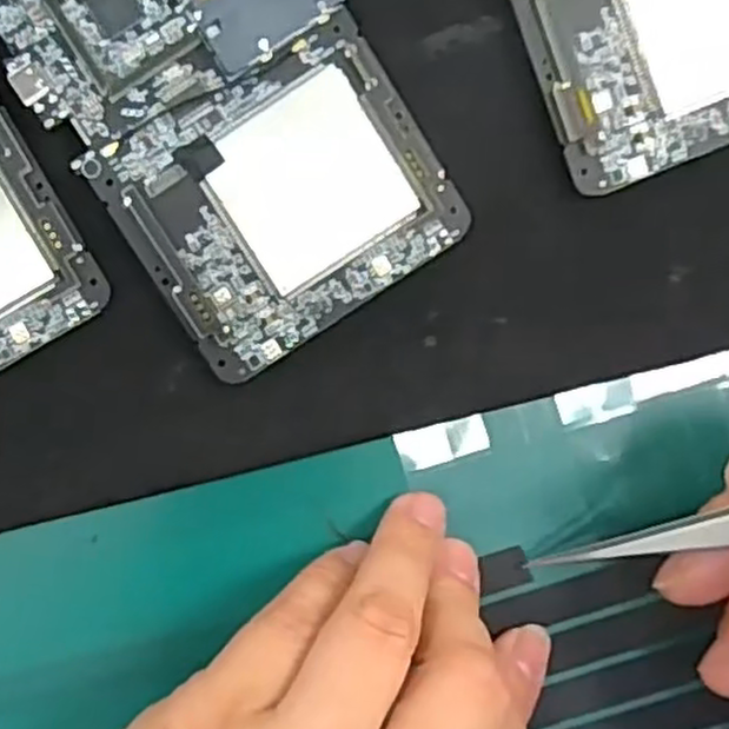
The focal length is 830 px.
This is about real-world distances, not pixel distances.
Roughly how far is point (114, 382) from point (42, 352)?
0.019m

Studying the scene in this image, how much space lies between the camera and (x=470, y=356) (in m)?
0.218

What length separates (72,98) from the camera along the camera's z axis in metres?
0.189

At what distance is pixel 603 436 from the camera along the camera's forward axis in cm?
23.7

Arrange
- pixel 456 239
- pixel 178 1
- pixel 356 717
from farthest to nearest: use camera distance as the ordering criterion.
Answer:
pixel 456 239 → pixel 178 1 → pixel 356 717

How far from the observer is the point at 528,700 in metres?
0.212

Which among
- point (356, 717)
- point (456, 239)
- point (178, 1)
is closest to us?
point (356, 717)

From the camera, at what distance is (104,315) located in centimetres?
19.8

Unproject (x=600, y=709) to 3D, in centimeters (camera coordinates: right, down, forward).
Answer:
(5.8, 8.9, 22.8)

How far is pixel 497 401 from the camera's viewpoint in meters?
0.220

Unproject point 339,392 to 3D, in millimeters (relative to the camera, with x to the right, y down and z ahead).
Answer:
(-8, 7, 212)

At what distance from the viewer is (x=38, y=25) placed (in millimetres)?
186

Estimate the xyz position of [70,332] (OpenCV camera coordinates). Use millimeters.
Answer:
(-73, -8, 195)

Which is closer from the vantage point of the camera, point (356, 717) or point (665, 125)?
point (356, 717)

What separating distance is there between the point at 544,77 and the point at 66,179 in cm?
11.7

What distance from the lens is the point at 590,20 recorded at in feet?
0.710

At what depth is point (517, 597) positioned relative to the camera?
0.737ft

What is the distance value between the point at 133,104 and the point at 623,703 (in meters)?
0.195

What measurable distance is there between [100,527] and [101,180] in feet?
0.290

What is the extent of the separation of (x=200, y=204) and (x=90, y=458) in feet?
0.225

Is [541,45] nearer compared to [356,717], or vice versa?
[356,717]
